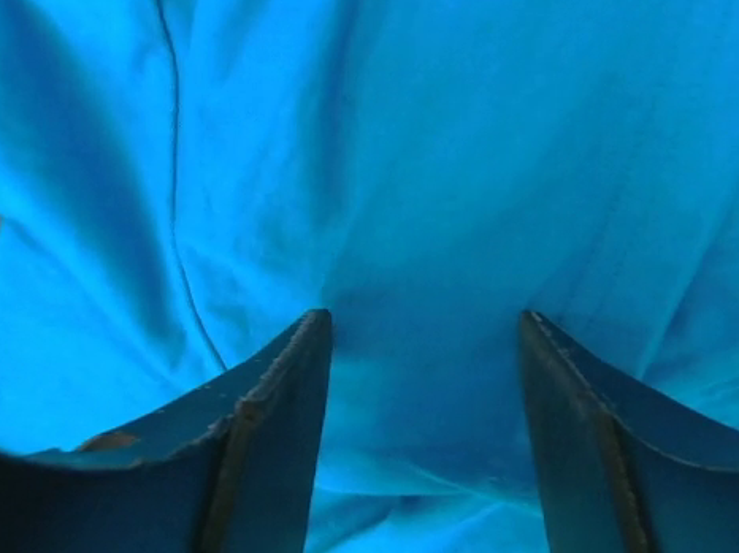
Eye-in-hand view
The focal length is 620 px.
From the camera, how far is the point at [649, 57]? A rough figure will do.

I'd say 129 millimetres.

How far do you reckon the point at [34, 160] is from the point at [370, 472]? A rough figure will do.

approx 115 millimetres

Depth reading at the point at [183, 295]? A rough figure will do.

About 166 millimetres from the camera.

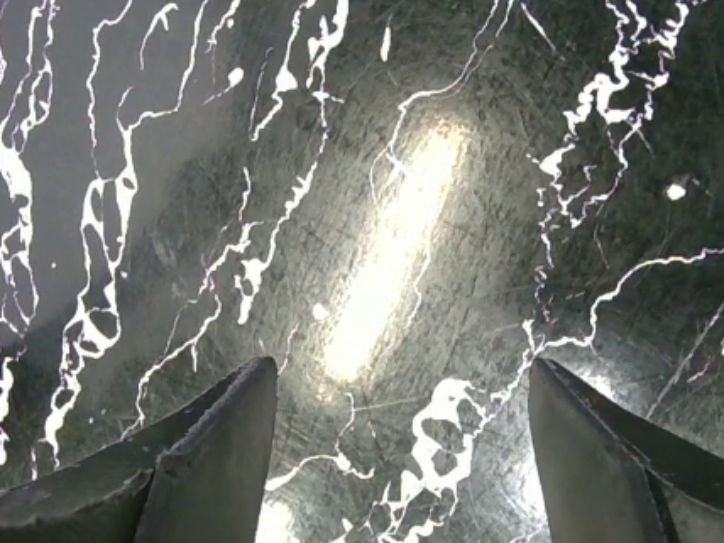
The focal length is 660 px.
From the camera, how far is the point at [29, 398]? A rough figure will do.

I'd say 316 millimetres.

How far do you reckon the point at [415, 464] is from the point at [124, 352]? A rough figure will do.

approx 134 millimetres

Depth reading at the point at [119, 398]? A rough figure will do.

About 291 millimetres from the camera.

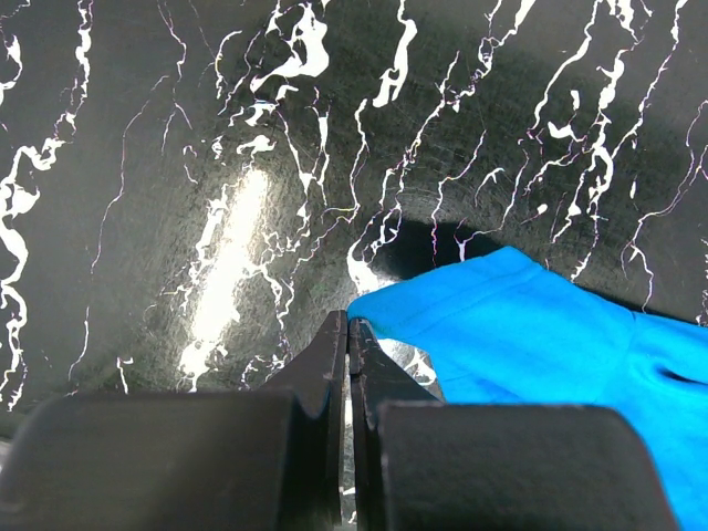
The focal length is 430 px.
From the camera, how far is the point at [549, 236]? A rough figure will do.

I'd say 275 millimetres.

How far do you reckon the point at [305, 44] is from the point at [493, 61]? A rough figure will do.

approx 112 millimetres

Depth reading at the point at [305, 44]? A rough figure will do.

About 250 millimetres from the camera.

